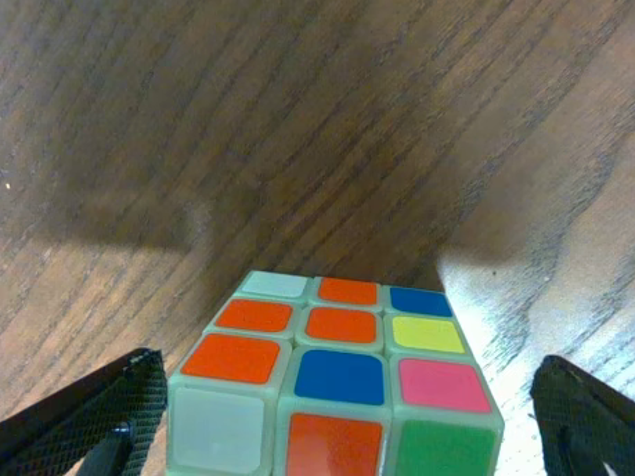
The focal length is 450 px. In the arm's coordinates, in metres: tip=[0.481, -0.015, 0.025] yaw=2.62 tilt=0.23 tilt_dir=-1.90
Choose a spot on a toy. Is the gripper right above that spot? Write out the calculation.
Toy: pixel (328, 385)
Where the gripper would land: (343, 389)
Error right in the image ≈ -0.002 m
Error up in the image ≈ 0.012 m
Image right, in the arm's axes = (cos(yaw), sin(yaw)) = (cos(2.62), sin(2.62)) = (-0.867, 0.498)
Image up, in the arm's axes = (-sin(yaw), cos(yaw)) = (-0.498, -0.867)
Move = error right × image right + error up × image up = -0.002 × (-0.867, 0.498) + 0.012 × (-0.498, -0.867) = (-0.004, -0.011) m
New position = tip + move = (0.481, -0.015) + (-0.004, -0.011) = (0.477, -0.026) m
Distance to move = √((-0.004)² + (-0.011)²) = 0.012 m
Lined up (within 0.02 m)? 0.012 < 0.02, so yes
